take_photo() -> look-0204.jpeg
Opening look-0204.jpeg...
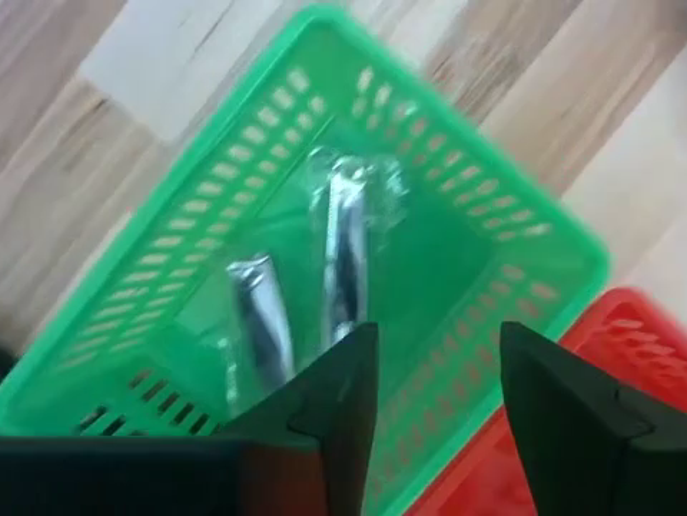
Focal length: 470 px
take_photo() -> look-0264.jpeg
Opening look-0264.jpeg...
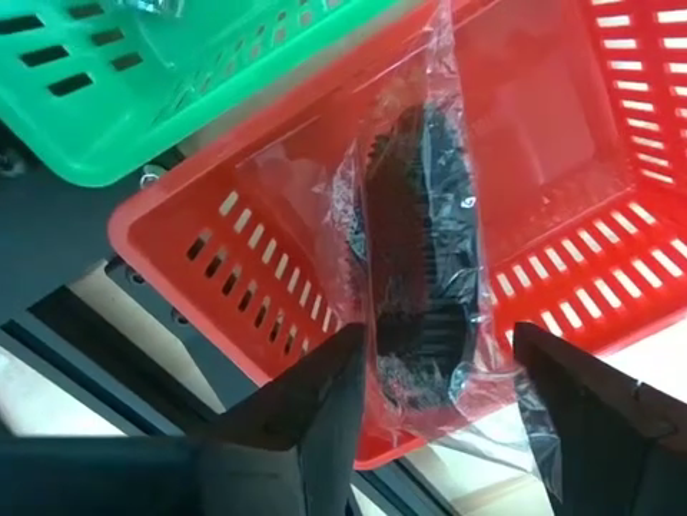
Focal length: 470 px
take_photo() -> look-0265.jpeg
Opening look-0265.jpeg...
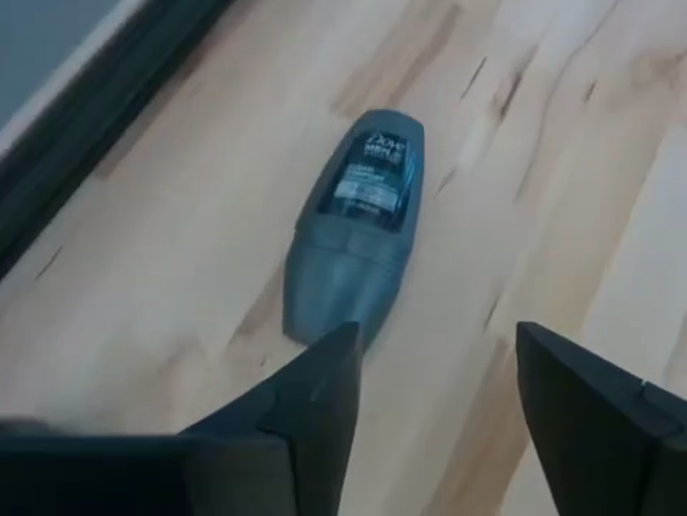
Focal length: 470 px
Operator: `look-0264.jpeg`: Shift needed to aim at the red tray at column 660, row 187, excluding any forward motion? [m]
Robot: 0.08 metres to the right and 0.02 metres up
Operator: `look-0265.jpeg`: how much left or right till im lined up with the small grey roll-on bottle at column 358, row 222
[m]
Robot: 0.03 metres to the left
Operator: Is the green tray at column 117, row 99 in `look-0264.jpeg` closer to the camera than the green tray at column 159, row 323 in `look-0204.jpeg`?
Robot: yep
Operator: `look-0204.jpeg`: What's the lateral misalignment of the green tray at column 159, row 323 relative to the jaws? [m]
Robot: 0.10 metres to the left
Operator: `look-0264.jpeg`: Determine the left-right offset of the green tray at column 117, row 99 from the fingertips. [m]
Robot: 0.08 metres to the left
